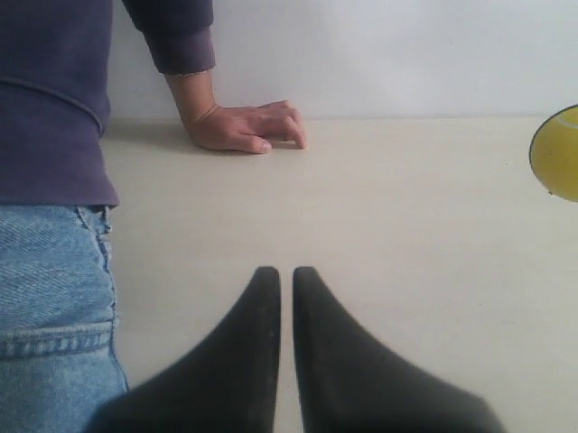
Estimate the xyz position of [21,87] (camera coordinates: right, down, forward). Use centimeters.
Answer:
(-10.9, -4.5, 18.5)

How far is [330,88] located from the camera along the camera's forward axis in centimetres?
66.0

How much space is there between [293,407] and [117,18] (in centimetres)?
53.8

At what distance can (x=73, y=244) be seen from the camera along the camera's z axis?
0.19m

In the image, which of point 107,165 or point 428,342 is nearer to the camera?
point 428,342

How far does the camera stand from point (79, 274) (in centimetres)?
17.9

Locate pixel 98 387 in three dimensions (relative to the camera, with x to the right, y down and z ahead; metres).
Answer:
(-0.071, 0.072, 0.170)

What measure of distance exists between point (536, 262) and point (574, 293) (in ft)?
0.14

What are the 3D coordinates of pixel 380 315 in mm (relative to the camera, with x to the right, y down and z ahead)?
(76, 96, 361)

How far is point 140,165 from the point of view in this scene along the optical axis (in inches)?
22.77

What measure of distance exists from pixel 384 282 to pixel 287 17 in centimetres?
39.1

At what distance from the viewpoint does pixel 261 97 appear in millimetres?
674

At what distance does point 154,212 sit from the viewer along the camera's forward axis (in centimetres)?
48.8

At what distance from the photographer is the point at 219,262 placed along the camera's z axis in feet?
1.37

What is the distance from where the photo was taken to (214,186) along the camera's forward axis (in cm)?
53.2

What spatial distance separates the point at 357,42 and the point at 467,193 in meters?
0.26

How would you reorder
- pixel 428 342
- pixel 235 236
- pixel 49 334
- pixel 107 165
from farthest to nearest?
pixel 107 165, pixel 235 236, pixel 428 342, pixel 49 334

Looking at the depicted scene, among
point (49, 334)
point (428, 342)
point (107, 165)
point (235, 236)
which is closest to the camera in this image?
point (49, 334)

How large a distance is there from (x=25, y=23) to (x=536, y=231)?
0.45 metres

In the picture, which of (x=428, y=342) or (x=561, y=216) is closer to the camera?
(x=428, y=342)

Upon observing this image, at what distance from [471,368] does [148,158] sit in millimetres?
454

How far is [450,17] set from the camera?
59.0 cm

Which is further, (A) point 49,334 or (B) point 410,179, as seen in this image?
(B) point 410,179
